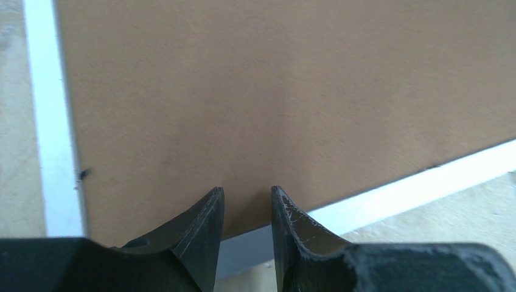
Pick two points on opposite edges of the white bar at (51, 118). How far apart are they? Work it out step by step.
Actual span ≈ 2.1 cm
Endpoints: (35, 120), (70, 116)
Span in the image = √((70 − 35)² + (120 − 116)²) = 35 px
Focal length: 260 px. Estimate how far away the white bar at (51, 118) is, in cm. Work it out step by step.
Depth = focal length × actual span ÷ span in the image = 260 × 2.1 ÷ 35 = 15.6 cm
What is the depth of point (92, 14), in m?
0.178
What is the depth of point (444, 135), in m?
0.178
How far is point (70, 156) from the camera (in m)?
0.152
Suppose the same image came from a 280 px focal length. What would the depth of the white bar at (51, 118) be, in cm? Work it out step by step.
Depth = focal length × actual span ÷ span in the image = 280 × 2.1 ÷ 35 = 16.8 cm
